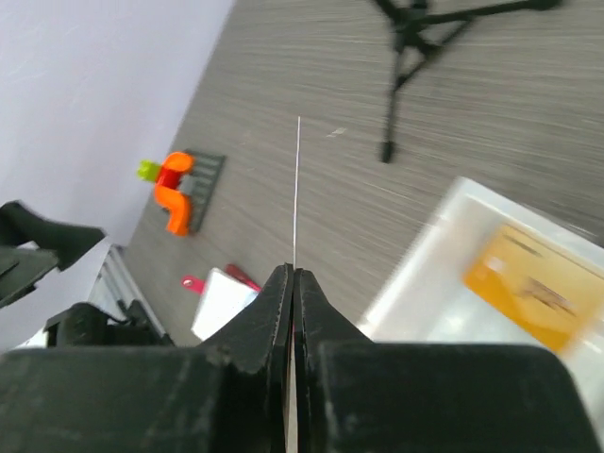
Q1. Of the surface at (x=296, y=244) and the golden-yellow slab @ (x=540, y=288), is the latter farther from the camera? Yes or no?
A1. No

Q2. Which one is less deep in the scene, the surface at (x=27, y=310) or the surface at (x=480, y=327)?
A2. The surface at (x=480, y=327) is closer.

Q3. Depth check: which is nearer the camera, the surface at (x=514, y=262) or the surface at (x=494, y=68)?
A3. The surface at (x=514, y=262).

